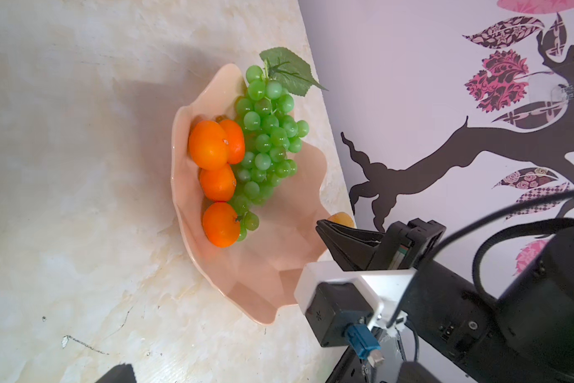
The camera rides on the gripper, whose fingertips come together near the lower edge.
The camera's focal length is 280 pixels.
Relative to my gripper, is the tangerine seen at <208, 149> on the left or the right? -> The answer is left.
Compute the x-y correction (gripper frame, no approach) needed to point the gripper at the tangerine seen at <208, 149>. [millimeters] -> In the tool frame, pointing the fingers straight at the tangerine seen at <208, 149> calls for a shift of 48 mm to the left and 31 mm up.
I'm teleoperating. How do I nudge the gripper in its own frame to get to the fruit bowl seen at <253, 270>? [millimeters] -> The gripper should go 10 mm to the left, 102 mm down and 201 mm forward.
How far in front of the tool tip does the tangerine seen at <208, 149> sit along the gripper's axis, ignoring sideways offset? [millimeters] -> Roughly 187 mm.
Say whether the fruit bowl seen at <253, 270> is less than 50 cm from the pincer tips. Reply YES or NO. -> YES
